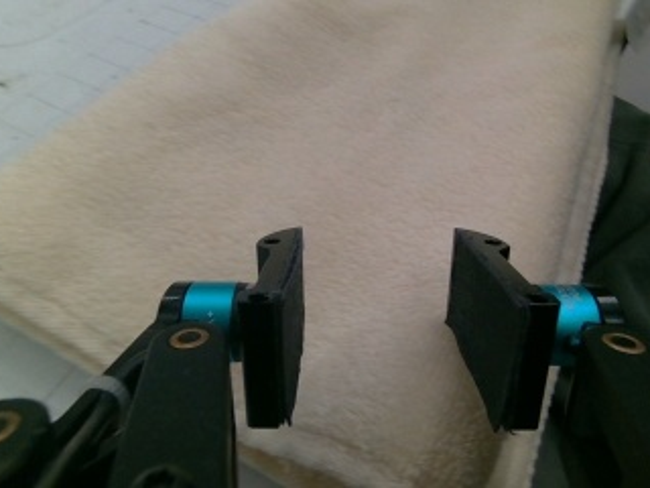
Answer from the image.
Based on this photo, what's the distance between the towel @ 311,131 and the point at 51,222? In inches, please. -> It comes to 4.4 in.
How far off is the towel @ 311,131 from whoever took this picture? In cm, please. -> 20.3 cm, roughly.
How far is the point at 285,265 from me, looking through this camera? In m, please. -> That's 0.085 m.
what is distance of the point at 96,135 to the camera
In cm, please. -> I'd estimate 18.6 cm.
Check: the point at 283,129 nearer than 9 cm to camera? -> No
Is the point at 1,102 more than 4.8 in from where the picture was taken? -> Yes
